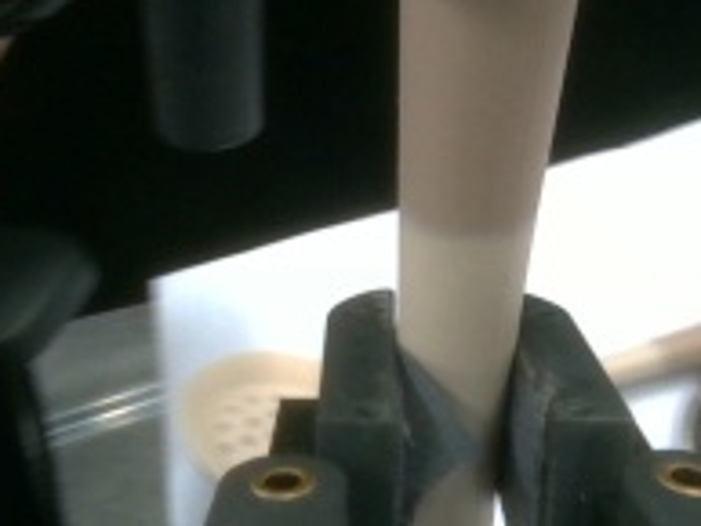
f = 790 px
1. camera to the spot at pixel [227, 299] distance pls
451 mm
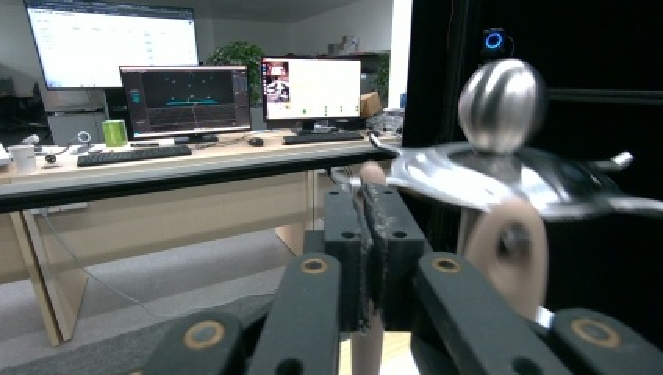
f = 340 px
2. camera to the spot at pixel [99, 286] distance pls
1784 mm
